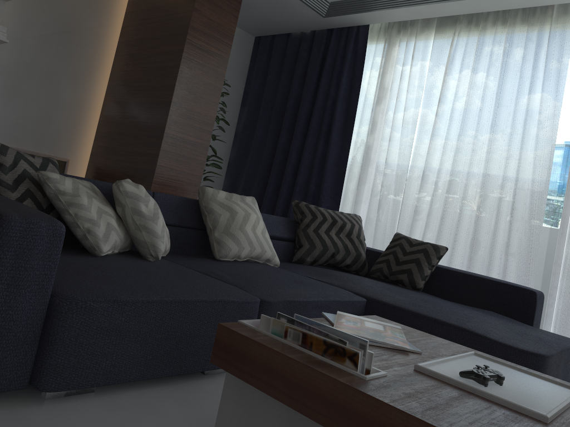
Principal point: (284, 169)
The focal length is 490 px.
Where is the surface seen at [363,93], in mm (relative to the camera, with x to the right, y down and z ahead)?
(754, -739, 4743)

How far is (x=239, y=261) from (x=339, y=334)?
1605 millimetres

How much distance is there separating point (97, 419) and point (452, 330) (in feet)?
5.29

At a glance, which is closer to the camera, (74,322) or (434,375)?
(434,375)

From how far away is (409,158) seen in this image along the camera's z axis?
14.0 feet

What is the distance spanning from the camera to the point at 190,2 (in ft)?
12.7

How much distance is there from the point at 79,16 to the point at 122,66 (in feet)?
1.91

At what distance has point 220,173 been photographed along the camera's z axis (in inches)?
219

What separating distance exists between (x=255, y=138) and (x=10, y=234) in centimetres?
417

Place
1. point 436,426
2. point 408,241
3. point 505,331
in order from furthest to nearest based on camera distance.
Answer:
point 408,241 > point 505,331 > point 436,426

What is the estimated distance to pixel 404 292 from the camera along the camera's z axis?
9.18 feet

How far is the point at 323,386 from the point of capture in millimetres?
1025

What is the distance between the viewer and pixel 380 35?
4721mm

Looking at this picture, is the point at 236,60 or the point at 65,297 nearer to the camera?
the point at 65,297

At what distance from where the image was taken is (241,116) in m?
5.65

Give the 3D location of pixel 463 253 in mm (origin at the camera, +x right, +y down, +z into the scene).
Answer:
(1400, 659, 3846)

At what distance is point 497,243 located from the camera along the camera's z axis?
12.0 feet

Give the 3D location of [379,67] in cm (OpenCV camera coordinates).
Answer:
(89, -96, 461)

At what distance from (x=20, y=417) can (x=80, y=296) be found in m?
0.32

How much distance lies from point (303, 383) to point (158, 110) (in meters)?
3.12

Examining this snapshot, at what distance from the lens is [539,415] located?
1.03 meters

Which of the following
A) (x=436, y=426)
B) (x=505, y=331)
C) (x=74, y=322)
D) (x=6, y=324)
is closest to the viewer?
(x=436, y=426)
